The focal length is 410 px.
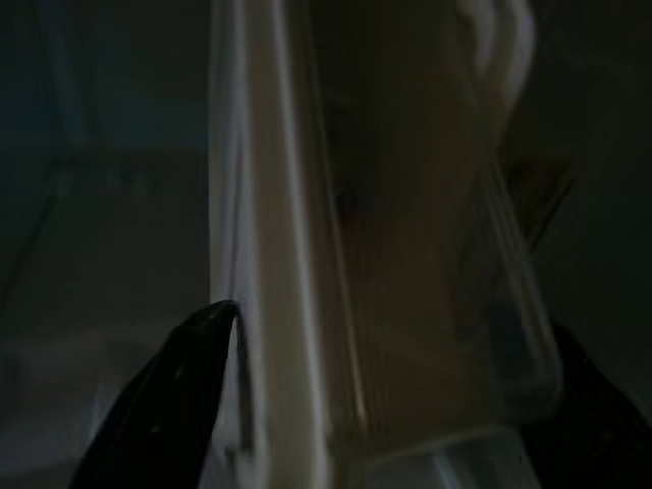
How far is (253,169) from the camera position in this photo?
0.252 feet

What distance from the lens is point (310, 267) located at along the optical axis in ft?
0.252

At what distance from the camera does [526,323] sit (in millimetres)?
75

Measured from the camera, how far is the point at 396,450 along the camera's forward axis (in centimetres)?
6.5

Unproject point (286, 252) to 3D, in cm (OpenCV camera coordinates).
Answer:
(-0.7, 0.3, 7.7)

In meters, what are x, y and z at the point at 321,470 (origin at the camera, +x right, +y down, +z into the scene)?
(-0.001, 0.035, 0.062)

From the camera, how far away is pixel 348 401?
0.066 metres

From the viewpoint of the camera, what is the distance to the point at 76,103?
337 mm

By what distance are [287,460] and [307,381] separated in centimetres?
1.3

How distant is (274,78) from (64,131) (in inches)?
13.45

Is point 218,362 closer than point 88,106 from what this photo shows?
Yes

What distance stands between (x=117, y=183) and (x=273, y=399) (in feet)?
1.054

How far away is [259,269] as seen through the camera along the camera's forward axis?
0.078m

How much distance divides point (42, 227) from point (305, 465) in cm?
31.8

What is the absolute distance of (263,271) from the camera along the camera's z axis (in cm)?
7.8

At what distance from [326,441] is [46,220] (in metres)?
0.324

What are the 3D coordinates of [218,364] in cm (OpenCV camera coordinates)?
(-2.2, 2.6, 8.6)

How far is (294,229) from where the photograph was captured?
0.077 meters
